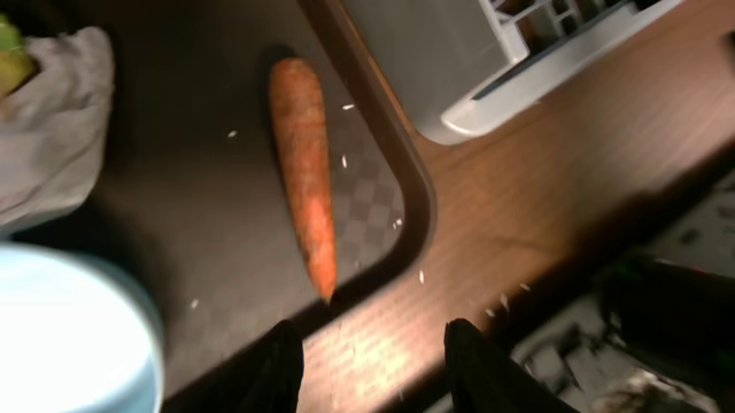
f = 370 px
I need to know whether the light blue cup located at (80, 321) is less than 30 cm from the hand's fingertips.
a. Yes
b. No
a
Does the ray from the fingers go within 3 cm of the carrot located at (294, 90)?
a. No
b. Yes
a
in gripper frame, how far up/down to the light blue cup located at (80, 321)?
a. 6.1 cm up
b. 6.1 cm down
b
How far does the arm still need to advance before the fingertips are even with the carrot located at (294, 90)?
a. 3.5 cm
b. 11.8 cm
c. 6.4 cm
b
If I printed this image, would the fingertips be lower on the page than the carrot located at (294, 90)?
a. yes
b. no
a
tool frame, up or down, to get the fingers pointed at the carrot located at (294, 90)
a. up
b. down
a
